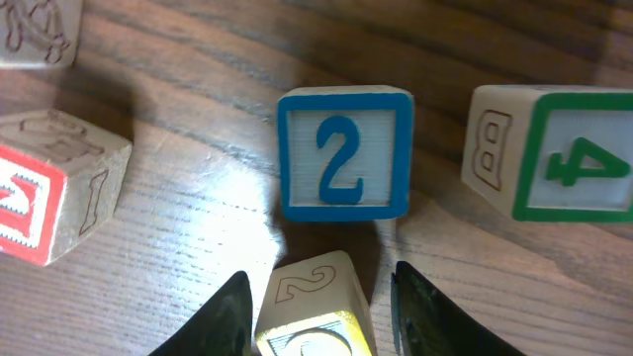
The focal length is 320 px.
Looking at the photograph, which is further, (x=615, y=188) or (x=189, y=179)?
(x=189, y=179)

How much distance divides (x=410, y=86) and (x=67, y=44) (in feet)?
0.332

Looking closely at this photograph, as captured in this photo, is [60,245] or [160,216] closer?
[60,245]

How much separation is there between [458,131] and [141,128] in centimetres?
10.0

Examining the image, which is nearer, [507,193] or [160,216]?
[507,193]

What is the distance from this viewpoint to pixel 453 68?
0.093 metres

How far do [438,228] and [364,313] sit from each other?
0.039 m

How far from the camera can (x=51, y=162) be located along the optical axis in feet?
0.253

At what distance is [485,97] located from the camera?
3.44 inches

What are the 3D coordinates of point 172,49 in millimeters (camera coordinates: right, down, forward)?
(-42, -38, 95)

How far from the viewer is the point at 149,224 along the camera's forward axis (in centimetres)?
11.4

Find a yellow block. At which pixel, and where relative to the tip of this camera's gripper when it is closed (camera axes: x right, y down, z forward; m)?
(316, 303), offset (0.001, 0.000, -0.008)

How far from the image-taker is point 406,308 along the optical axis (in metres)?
0.082

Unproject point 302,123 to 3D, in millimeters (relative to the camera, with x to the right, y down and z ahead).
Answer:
(-2, -12, 70)

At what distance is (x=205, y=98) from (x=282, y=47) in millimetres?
28

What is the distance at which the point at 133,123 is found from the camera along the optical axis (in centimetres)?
10.3

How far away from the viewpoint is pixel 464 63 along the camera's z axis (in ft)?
0.304

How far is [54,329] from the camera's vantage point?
0.132m

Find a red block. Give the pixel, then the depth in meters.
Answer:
(45, 202), 0.079 meters
